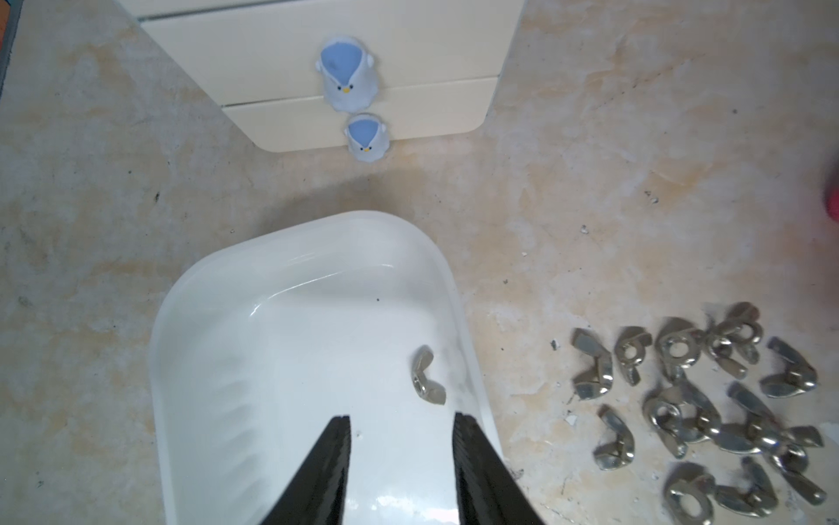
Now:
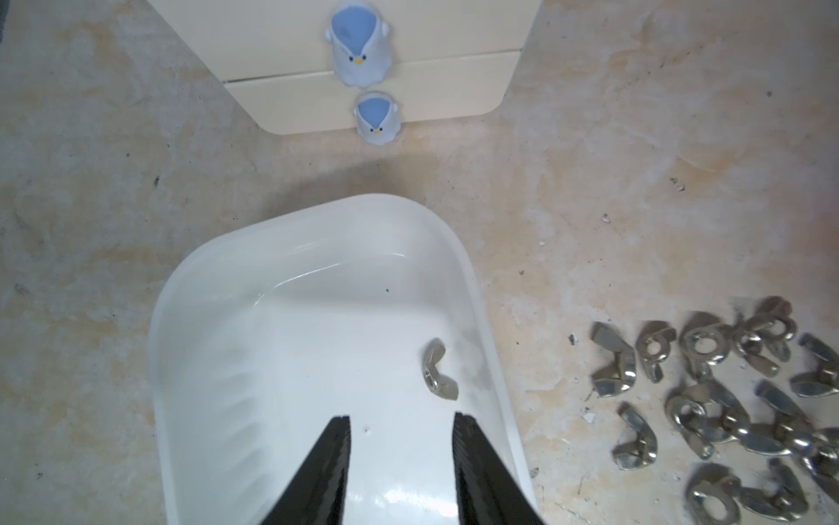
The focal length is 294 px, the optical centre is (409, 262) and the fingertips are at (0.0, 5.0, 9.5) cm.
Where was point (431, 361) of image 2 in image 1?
[420, 367]
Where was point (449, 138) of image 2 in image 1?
[436, 154]
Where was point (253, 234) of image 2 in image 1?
[251, 248]
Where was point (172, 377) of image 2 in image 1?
[171, 383]
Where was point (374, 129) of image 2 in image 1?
[363, 148]
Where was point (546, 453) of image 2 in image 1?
[531, 455]
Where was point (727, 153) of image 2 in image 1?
[696, 167]
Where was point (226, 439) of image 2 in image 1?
[222, 445]
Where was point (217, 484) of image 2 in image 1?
[214, 488]
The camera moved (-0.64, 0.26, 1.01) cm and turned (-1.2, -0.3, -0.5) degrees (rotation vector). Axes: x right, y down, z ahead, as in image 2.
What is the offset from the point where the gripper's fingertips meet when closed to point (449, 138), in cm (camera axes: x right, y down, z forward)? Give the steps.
Same point in image 1: (436, 154)
Lens distortion: small
Corrected for the turn = (436, 154) rotated by (1.2, 0.3, 0.5) degrees = (439, 147)
Shift in x = 439 - 449 = -10 px
Pixels from centre = 439 - 409 = 30 px
Depth = (focal length × move right - pixels from centre × move ahead) / shift = (294 × (-0.64) - 30 × 1.01) / (-10) = (-188.16 - 30.3) / (-10) = -218.46 / (-10) = 21.8 cm
Right of the camera ≈ 3.0 cm
Down from the camera ≈ -8.6 cm
Offset = (right, down, depth) - fingertips = (3.0, -8.6, 21.8) - (0.0, 5.0, 9.5) = (3.0, -13.6, 12.3) cm
Between the fingers? no
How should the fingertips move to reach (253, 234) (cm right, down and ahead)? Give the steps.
Same point in image 1: (251, 248)
Lens distortion: small
Corrected for the turn = (251, 248) rotated by (1.2, 0.3, 0.5) degrees = (253, 240)
Shift in y = 240 - 234 = 6 px, too small to triangulate
Depth by eye ≈ 14.4 cm
Right of the camera = (x - centre x) × depth / focal length = (253 - 409) × 14.4 / 294 = -7.6 cm
Down from the camera = (y - centre y) × depth / focal length = (234 - 262) × 14.4 / 294 = -1.4 cm
Offset = (right, down, depth) - fingertips = (-7.6, -1.4, 14.4) - (0.0, 5.0, 9.5) = (-7.6, -6.4, 4.9) cm
Between the fingers? no
